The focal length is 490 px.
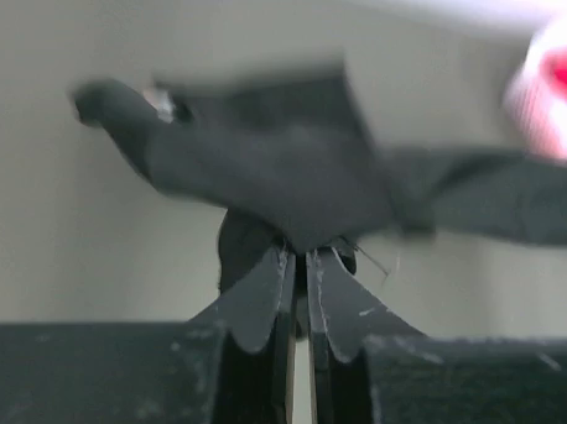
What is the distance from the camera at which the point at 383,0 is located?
0.68m

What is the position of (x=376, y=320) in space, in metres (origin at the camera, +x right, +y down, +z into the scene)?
(0.016, 0.018, 0.082)

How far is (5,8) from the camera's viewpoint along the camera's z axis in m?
0.52

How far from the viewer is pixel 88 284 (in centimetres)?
48.5

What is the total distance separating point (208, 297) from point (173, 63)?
10.71 inches

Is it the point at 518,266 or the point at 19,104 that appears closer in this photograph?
the point at 19,104

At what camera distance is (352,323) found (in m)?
0.08

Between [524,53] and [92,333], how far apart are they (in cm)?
86.9

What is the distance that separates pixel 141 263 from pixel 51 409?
0.49 m

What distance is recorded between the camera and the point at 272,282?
10.1cm

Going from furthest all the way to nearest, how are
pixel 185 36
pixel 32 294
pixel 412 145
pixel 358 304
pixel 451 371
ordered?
1. pixel 412 145
2. pixel 185 36
3. pixel 32 294
4. pixel 358 304
5. pixel 451 371

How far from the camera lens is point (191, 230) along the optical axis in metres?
0.53

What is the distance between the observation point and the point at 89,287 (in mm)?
485

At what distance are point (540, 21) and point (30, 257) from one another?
79.4 centimetres

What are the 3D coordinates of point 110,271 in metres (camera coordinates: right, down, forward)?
(-0.173, 0.059, 0.494)

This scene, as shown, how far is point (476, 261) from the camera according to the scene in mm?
641

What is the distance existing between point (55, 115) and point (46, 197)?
8.9cm

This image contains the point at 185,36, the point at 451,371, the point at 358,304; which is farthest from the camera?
the point at 185,36

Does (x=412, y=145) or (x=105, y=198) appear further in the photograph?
(x=412, y=145)

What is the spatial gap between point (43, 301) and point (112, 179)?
0.13 metres

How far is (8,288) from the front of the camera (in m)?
0.46

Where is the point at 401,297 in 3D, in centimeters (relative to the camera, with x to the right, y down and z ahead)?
(14.5, 10.4, 59.4)
